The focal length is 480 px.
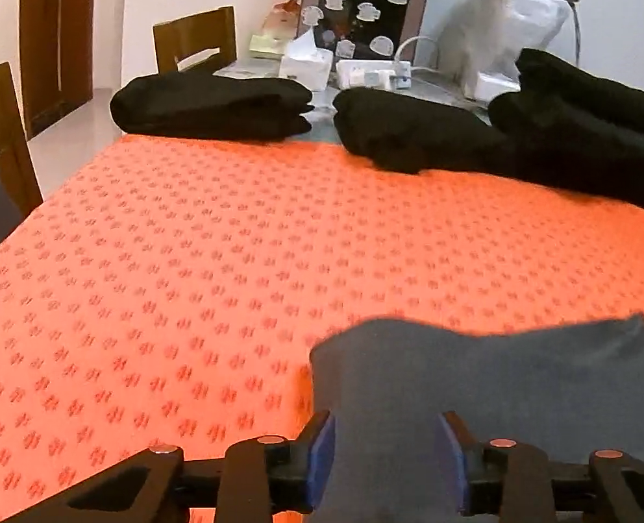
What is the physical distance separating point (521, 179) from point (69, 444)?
0.637 metres

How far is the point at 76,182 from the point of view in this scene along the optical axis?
1.642 feet

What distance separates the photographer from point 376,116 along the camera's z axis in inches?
24.28

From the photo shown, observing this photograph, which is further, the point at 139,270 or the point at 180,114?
the point at 180,114

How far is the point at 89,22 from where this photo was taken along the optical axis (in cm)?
324.9

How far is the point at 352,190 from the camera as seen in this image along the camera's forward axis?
1.787ft

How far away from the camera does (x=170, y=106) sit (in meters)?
0.634

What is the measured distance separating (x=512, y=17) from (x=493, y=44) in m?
0.079

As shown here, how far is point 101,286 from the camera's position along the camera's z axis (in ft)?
1.167

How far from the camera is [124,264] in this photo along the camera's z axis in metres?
0.383

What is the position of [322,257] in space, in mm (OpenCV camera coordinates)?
(0, -4, 423)

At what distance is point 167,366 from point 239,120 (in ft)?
1.328

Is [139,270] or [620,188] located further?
[620,188]

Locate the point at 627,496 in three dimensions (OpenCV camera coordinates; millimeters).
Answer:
(53, 41, 67)

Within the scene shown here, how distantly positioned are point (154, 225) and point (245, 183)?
12.7 centimetres

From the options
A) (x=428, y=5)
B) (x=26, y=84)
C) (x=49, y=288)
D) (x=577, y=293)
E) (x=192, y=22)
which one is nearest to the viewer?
(x=49, y=288)

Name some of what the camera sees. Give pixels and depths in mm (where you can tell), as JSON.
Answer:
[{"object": "dark grey garment", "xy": [557, 397]}, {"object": "orange tablecloth", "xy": [200, 267], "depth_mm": 389}]

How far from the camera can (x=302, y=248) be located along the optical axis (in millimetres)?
434
